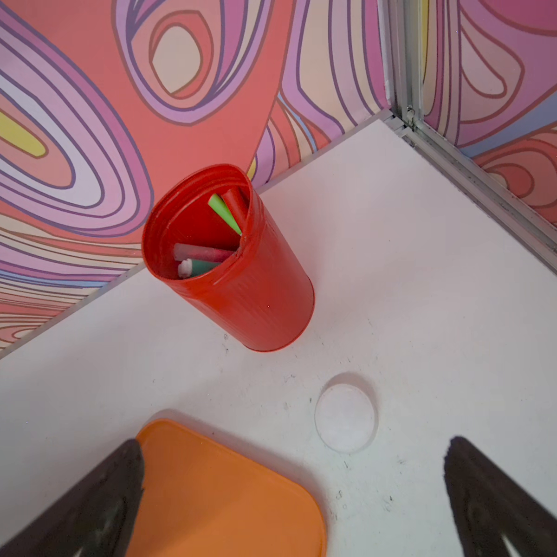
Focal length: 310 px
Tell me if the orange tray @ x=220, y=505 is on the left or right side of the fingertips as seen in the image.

left

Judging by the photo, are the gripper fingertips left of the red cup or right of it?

right

